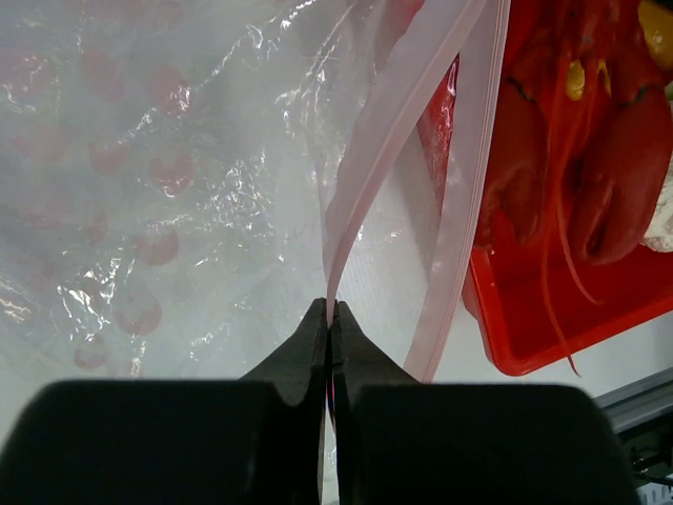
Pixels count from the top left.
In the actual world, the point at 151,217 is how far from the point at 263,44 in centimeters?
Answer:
13.6
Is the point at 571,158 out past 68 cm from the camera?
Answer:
No
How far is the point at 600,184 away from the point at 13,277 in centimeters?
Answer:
39.4
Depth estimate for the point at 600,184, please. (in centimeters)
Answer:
26.3
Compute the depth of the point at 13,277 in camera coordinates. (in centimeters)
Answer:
27.3
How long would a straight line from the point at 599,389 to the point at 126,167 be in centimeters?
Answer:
45.5
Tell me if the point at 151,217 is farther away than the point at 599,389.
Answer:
No
